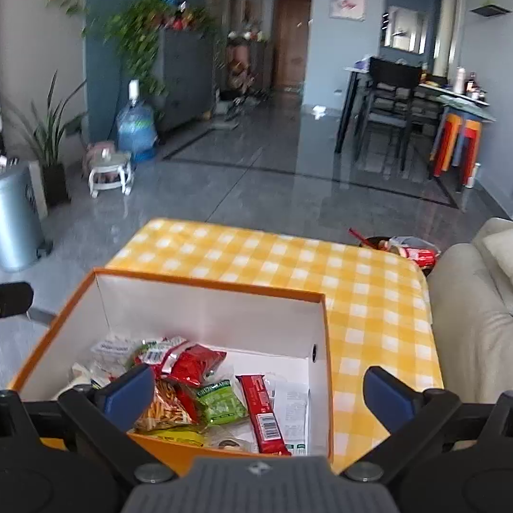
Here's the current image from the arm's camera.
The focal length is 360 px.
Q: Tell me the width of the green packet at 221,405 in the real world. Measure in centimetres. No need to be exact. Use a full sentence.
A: To grasp the green packet at 221,405, the gripper must open about 4 centimeters.
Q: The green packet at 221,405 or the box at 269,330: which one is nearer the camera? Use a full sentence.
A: Out of the green packet at 221,405 and the box at 269,330, closest to the camera is the green packet.
